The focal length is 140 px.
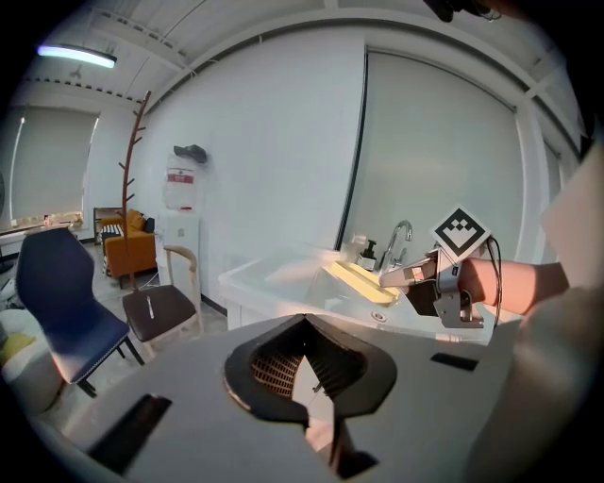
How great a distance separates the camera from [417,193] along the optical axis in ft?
2.330

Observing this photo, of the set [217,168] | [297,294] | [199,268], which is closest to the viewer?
[297,294]

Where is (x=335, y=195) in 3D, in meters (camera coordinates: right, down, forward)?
(0.176, -0.240, 0.720)

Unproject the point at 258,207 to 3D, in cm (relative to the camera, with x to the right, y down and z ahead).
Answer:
(-28.1, -21.9, 87.7)

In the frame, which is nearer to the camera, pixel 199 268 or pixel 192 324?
pixel 192 324

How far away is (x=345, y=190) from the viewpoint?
0.701 m

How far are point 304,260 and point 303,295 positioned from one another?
0.281 metres

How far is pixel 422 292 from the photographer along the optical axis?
17.9cm

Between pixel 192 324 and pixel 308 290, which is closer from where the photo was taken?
pixel 308 290

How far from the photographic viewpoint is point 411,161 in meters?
0.691

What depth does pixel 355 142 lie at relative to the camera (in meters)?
0.650

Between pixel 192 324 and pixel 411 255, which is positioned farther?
pixel 411 255

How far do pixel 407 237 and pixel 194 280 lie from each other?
0.972m

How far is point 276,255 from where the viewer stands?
0.635m

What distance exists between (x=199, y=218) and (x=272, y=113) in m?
0.988

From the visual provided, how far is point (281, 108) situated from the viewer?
74.5cm

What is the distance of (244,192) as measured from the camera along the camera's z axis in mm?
896

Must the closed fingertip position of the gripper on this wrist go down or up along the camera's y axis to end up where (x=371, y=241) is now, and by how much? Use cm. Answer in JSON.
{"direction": "up", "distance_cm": 4.9}

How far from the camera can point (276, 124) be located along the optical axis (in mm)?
772

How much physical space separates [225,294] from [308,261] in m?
0.412

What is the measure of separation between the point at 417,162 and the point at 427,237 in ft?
1.557

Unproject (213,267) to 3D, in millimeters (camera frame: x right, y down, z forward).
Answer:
(-745, 223, 1082)

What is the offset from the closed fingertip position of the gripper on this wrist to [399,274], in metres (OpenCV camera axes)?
(0.150, 0.000, 0.091)

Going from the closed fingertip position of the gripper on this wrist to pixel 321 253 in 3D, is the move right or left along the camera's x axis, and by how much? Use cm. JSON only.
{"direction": "right", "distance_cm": 9.5}

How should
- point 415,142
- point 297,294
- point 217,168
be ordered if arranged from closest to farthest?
point 297,294
point 415,142
point 217,168

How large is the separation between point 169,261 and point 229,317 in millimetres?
718

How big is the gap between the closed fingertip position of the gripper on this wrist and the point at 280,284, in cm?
33.1
